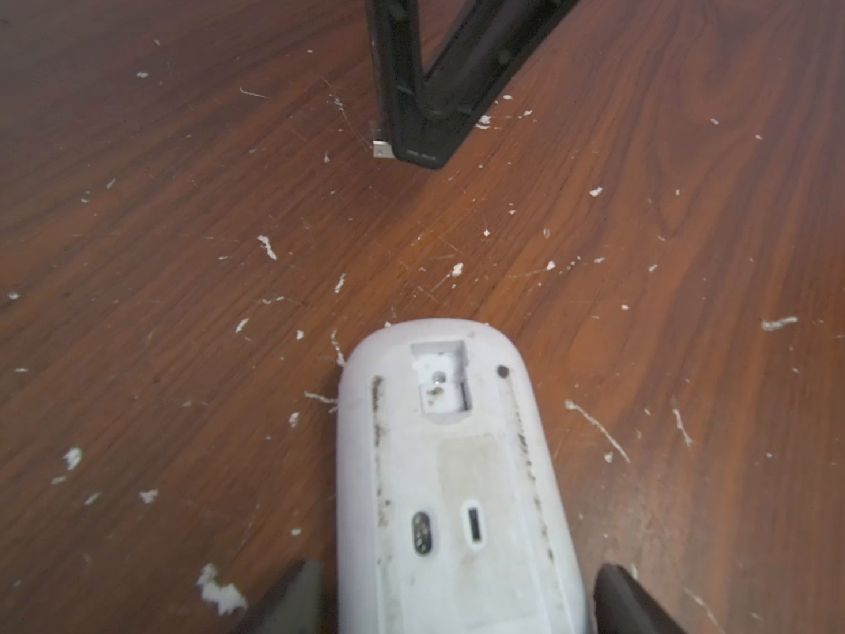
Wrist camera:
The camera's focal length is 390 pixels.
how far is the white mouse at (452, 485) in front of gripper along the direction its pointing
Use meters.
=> Around 0.007 meters forward.
